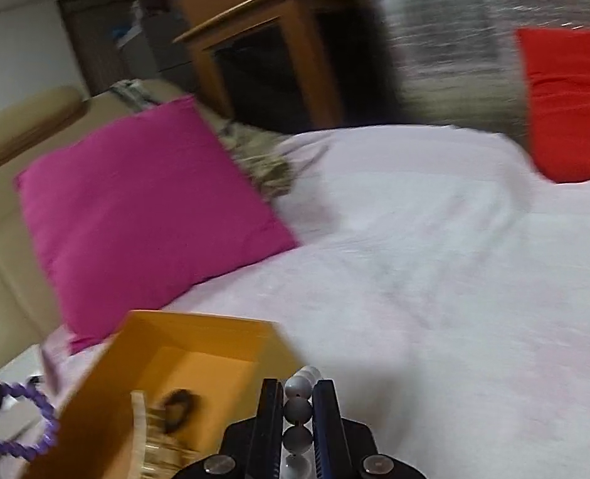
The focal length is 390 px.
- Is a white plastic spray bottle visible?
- No
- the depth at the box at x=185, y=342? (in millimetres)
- 380 mm from the camera.
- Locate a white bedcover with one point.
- x=505, y=317
